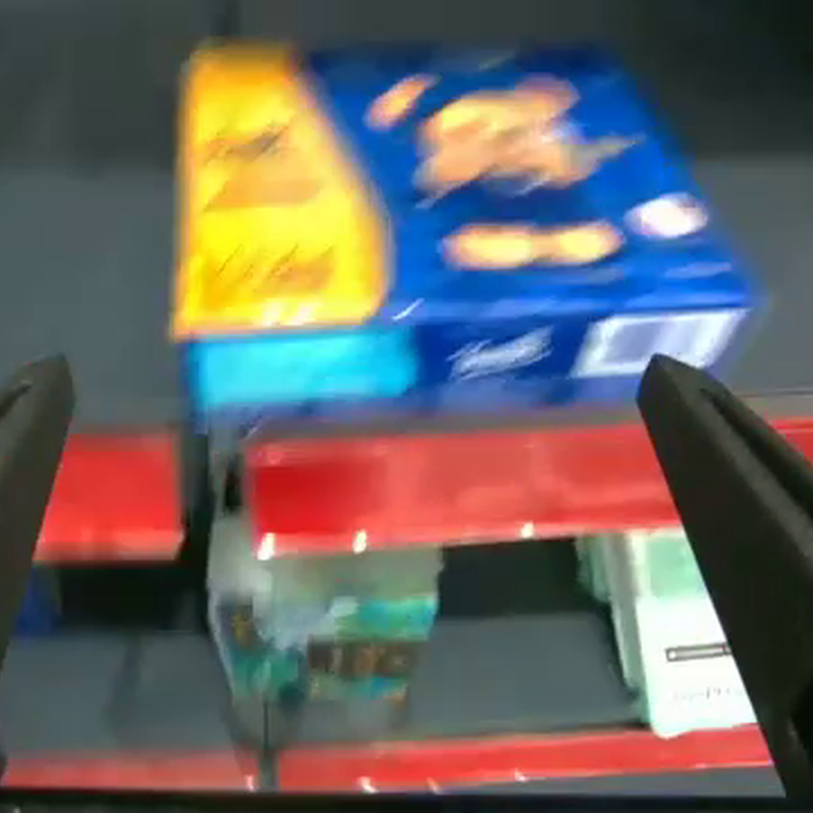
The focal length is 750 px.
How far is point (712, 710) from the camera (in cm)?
55.1
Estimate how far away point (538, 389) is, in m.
0.220
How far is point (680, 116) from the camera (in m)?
0.340
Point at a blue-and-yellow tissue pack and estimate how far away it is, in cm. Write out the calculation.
Pixel: (446, 215)
Opposite edges: (177, 239), (704, 201)
Span in pixels = √((704 - 177)² + (239 - 201)²) = 528 px
True span ≈ 15.4 cm
Distance from the camera = focal length · true span / span in pixels = 750 · 15.4 / 528 = 21.9 cm
